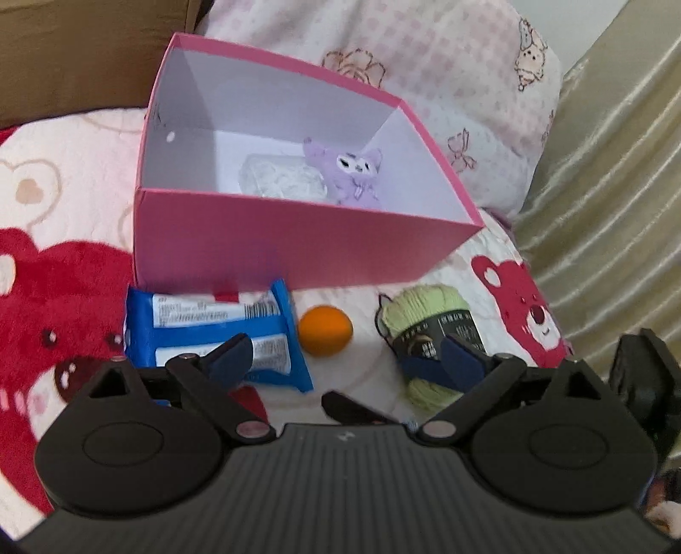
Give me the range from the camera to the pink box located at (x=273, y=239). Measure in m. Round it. roughly 0.18 metres
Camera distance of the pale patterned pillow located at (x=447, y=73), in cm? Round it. roughly 33 centimetres
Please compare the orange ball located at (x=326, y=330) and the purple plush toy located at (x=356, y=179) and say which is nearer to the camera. the orange ball
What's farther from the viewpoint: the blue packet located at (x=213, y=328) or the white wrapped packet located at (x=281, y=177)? the white wrapped packet
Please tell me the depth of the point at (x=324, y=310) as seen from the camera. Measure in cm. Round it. roughly 22 centimetres
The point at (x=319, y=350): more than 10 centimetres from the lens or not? yep
